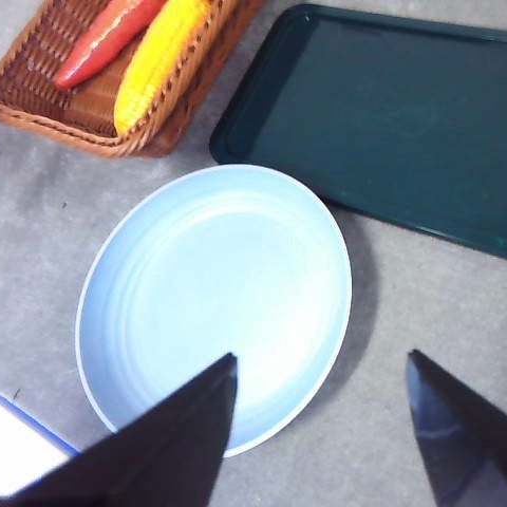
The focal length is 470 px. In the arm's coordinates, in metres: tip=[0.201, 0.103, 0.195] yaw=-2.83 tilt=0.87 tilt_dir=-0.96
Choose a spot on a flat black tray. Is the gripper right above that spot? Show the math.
Flat black tray: at (418, 127)
Where the gripper would land: (419, 430)
Offset right in the image: about 0.019 m
Offset up in the image: about 0.198 m
Image right, in the arm's axes = (cos(yaw), sin(yaw)) = (cos(-2.83), sin(-2.83)) = (-0.952, -0.307)
Image up, in the arm's axes = (-sin(yaw), cos(yaw)) = (0.307, -0.952)
Move = offset right * image right + offset up * image up = 0.019 * (-0.952, -0.307) + 0.198 * (0.307, -0.952) = (0.043, -0.194) m
Target = tip + move = (0.201, 0.103) + (0.043, -0.194) = (0.244, -0.091) m
Length of the move = sqrt(0.043^2 + (-0.194)^2) = 0.199 m
Lined up (within 0.02 m)? 0.199 >= 0.02, so no
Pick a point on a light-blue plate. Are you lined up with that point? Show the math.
Light-blue plate: at (212, 301)
Where the gripper would land: (419, 430)
Offset right in the image: about -0.136 m
Offset up in the image: about 0.088 m
Image right, in the arm's axes = (cos(yaw), sin(yaw)) = (cos(-2.83), sin(-2.83)) = (-0.952, -0.307)
Image up, in the arm's axes = (-sin(yaw), cos(yaw)) = (0.307, -0.952)
Move = offset right * image right + offset up * image up = -0.136 * (-0.952, -0.307) + 0.088 * (0.307, -0.952) = (0.156, -0.042) m
Target = tip + move = (0.201, 0.103) + (0.156, -0.042) = (0.357, 0.061) m
Length of the move = sqrt(0.156^2 + (-0.042)^2) = 0.162 m
Lined up (within 0.02 m)? 0.162 >= 0.02, so no
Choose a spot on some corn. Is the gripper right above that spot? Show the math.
Corn: at (156, 62)
Where the gripper would land: (419, 430)
Offset right in the image: about -0.159 m
Offset up in the image: about 0.251 m
Image right, in the arm's axes = (cos(yaw), sin(yaw)) = (cos(-2.83), sin(-2.83)) = (-0.952, -0.307)
Image up, in the arm's axes = (-sin(yaw), cos(yaw)) = (0.307, -0.952)
Move = offset right * image right + offset up * image up = -0.159 * (-0.952, -0.307) + 0.251 * (0.307, -0.952) = (0.228, -0.190) m
Target = tip + move = (0.201, 0.103) + (0.228, -0.190) = (0.429, -0.087) m
Length of the move = sqrt(0.228^2 + (-0.190)^2) = 0.297 m
Lined up (within 0.02 m)? 0.297 >= 0.02, so no
